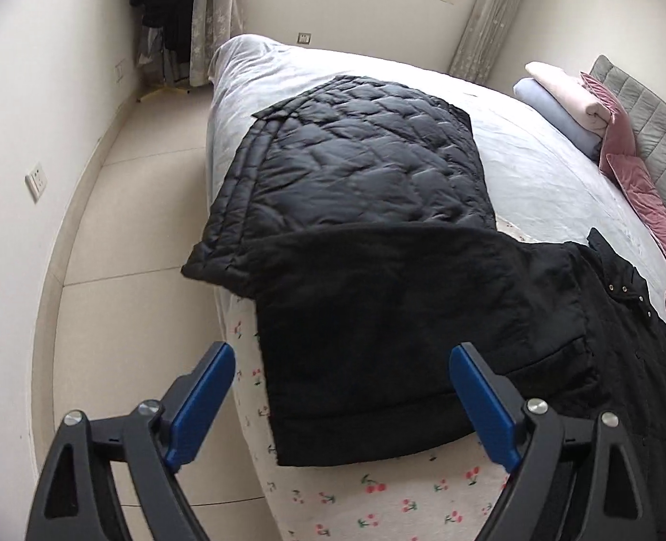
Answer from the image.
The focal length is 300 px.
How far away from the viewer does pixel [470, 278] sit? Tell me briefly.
It's about 232 mm away.
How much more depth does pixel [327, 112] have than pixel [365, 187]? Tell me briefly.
Just about 114 mm.
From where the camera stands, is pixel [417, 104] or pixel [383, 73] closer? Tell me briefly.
Pixel [417, 104] sits closer.
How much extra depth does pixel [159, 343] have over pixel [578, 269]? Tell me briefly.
239 mm more distance.
